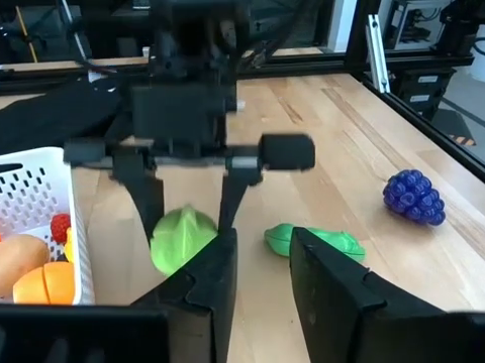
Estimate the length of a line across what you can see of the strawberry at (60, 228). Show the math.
Real size ≈ 2.7 cm
Opposite edges: (60, 214), (60, 242)
Size in pixels = 242 - 214 = 28 px
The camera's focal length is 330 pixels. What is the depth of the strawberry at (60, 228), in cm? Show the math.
Distance = focal length · real size / size in pixels = 330 · 2.7 / 28 = 31.8 cm
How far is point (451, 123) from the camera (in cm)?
233.9
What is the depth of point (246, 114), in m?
0.543
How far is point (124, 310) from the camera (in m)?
0.035
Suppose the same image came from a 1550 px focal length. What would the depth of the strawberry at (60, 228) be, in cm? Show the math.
Distance = focal length · real size / size in pixels = 1550 · 2.7 / 28 = 149.5 cm
